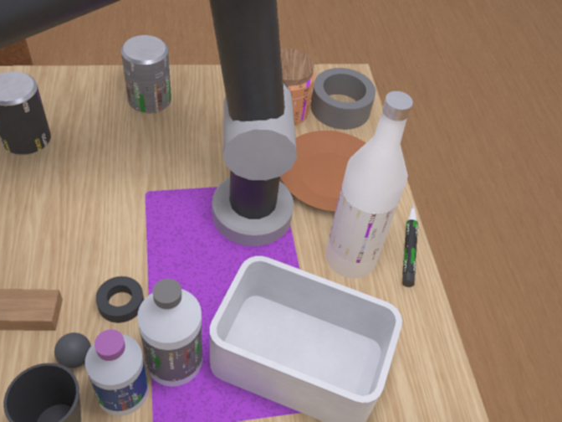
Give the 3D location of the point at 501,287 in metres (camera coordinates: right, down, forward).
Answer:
(0.724, 0.251, 2.005)

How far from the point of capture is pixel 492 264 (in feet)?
6.763

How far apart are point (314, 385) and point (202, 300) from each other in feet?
0.730

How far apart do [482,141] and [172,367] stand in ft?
6.604

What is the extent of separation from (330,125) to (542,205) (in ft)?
4.847

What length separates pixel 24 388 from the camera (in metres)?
0.677

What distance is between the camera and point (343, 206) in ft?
2.585

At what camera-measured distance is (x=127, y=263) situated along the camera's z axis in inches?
33.98

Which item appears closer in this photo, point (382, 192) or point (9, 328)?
point (382, 192)

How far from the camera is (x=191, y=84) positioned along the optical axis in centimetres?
111.0

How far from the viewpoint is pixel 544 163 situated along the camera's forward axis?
2390 mm

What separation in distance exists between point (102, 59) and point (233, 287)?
2042mm

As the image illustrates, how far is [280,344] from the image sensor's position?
2.629 ft

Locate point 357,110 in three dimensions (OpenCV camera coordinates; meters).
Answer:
(0.130, -0.170, 1.042)

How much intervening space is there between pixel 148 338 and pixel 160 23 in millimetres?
2308

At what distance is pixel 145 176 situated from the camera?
96.5 cm

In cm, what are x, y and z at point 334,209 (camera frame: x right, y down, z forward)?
(8.1, -0.2, 93.2)

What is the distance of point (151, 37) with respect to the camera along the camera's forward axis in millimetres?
1007

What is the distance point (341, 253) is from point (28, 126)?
503mm
